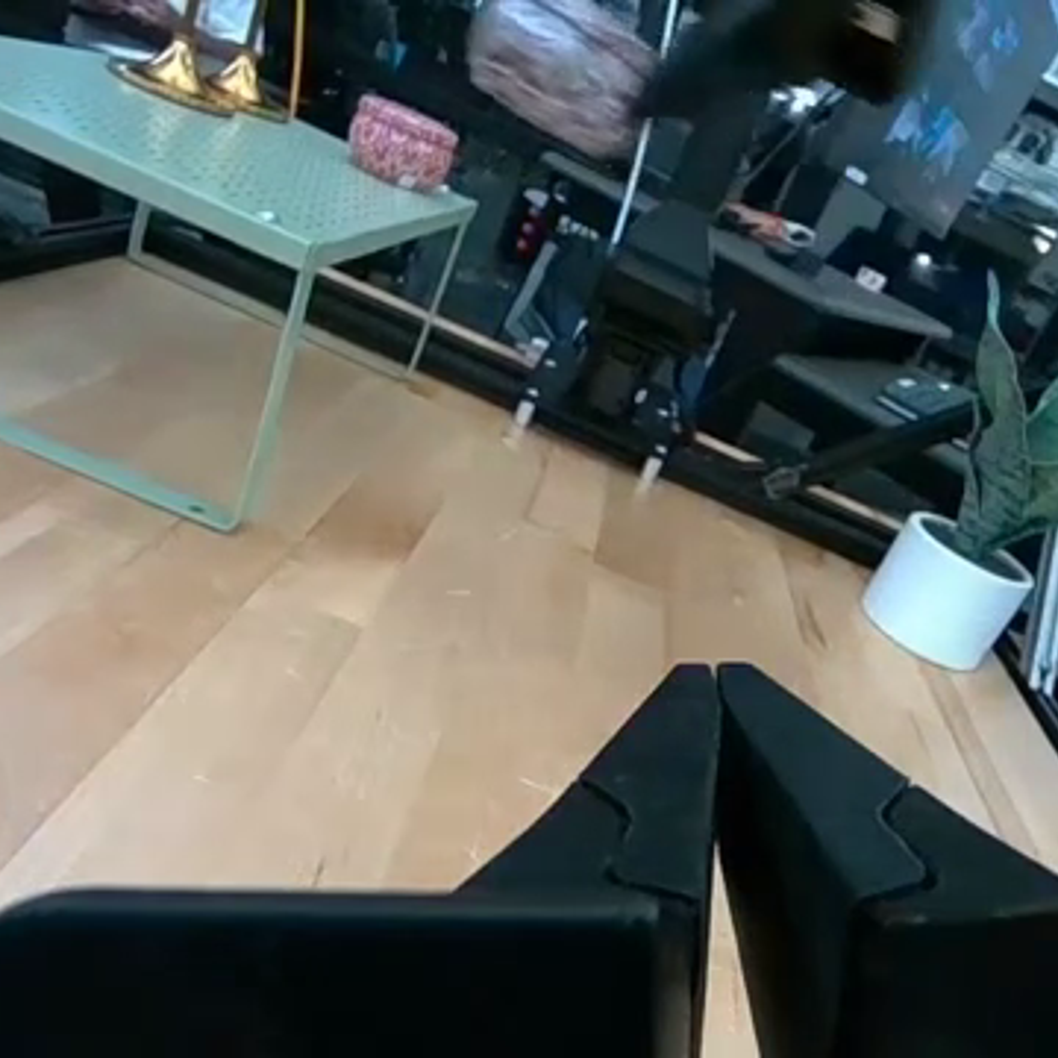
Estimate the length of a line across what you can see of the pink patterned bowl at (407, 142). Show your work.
Actual size ≈ 6.4 cm
Edge pixels: (350, 123), (449, 167)
Apparent size = √((449 − 350)² + (167 − 123)²) = 108 px
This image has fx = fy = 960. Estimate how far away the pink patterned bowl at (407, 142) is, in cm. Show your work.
Distance = focal length × actual size ÷ apparent size = 960 × 6.4 ÷ 108 = 56.9 cm
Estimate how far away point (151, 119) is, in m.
0.457
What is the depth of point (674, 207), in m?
0.686
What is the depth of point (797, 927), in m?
0.071
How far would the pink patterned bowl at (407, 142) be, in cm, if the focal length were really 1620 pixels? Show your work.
Distance = focal length × actual size ÷ apparent size = 1620 × 6.4 ÷ 108 = 96.0 cm
